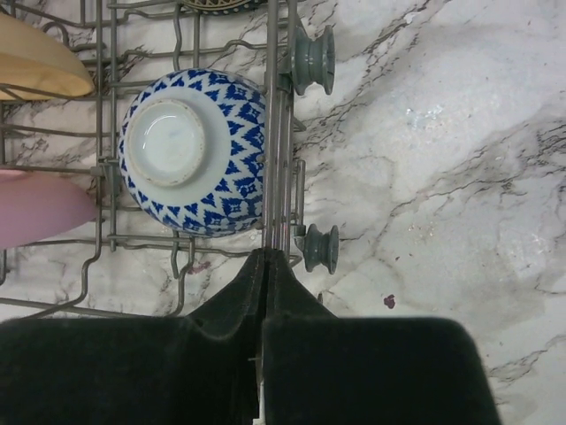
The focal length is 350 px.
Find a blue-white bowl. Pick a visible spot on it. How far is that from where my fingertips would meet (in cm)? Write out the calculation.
Where the fingertips would meet: at (272, 260), depth ≈ 14.9 cm
Blue-white bowl: at (191, 142), depth ≈ 19.2 cm
Forward = object depth - fingertip depth = 19.2 - 14.9 = 4.3 cm
Right of the fingertips ≈ -4.6 cm
Down from the fingertips ≈ -6.0 cm
Distance = √(forward² + right² + down²) = √(4.3² + (-4.6)² + (-6.0)²) = 8.7 cm
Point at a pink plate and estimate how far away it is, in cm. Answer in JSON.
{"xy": [42, 205], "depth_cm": 20.9}
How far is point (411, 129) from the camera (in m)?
0.226
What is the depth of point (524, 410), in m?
0.222
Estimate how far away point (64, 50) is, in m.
0.241
